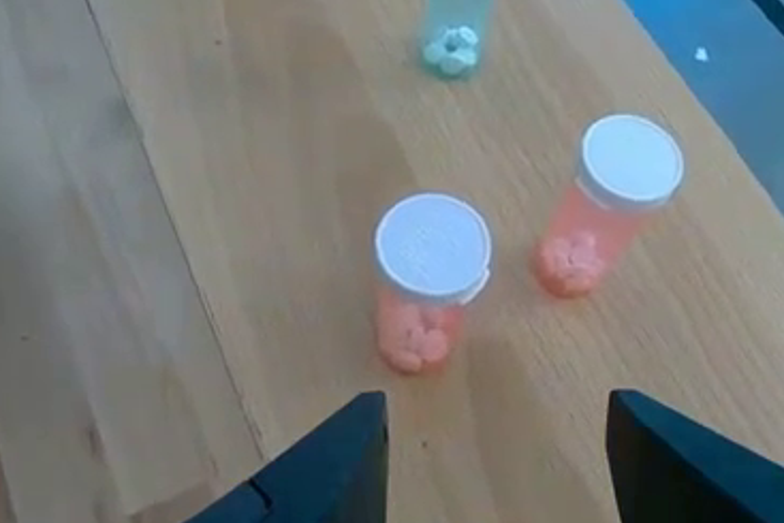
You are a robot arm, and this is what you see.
**Question:** What's the distance between the gripper's fingertips and the bottle at (631,169)? Give it in cm.
**Answer:** The bottle at (631,169) is 8.8 cm away.

**Question:** In the approach direction, what's the distance between the fingertips and the white cap at (432,242)? Give it in cm.
**Answer:** Close to 5.5 cm.

**Question:** Sideways adjustment for the white cap at (432,242)? Give it in cm.
**Answer:** Best guess: 1.3 cm left.

**Question:** If I want the jaws centered on the white cap at (432,242) vertically in the wrist view, how far up or down do I go? Give it in cm.
**Answer:** Move 1.3 cm up.

